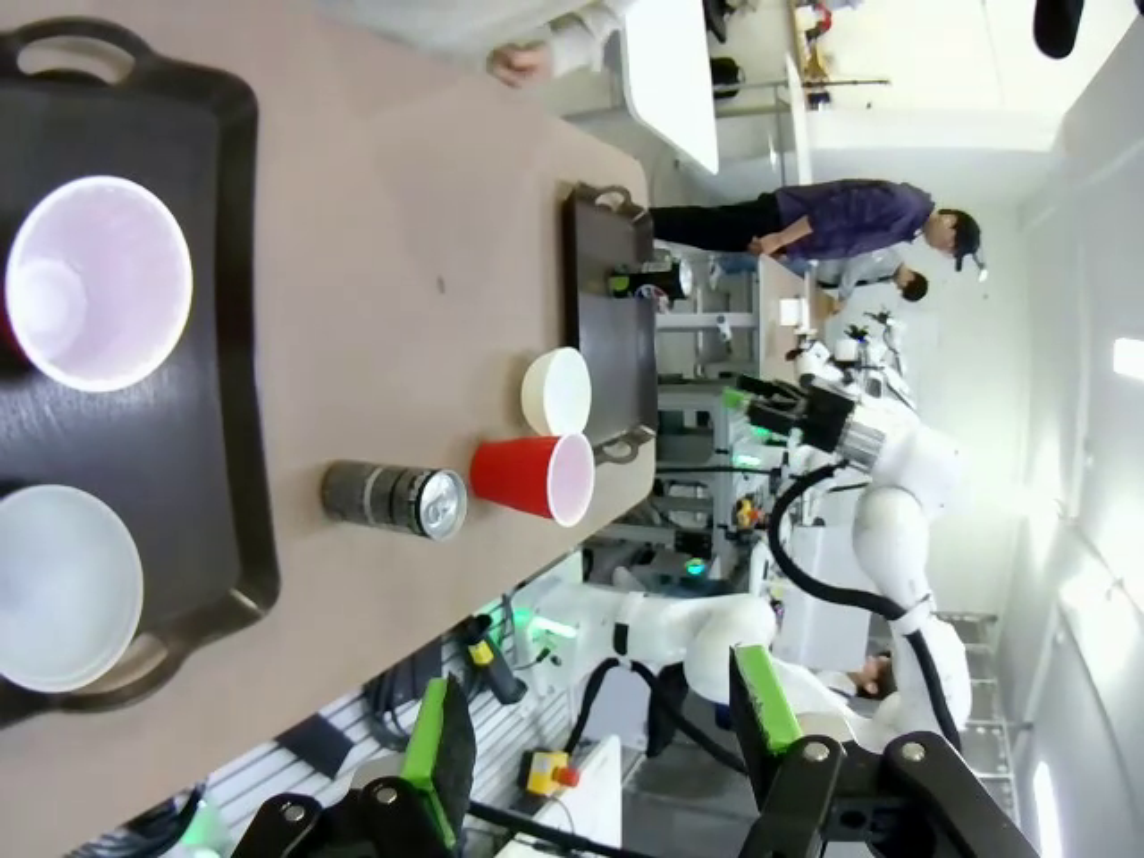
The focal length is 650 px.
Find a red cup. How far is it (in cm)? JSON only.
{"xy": [542, 478], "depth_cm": 70.4}
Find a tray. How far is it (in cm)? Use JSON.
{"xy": [605, 224], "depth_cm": 100.6}
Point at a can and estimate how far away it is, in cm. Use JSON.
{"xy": [422, 501], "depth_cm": 50.0}
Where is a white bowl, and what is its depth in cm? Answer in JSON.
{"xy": [68, 558], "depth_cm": 31.7}
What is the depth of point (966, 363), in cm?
458.3
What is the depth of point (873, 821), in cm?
8.7
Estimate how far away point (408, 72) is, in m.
0.59
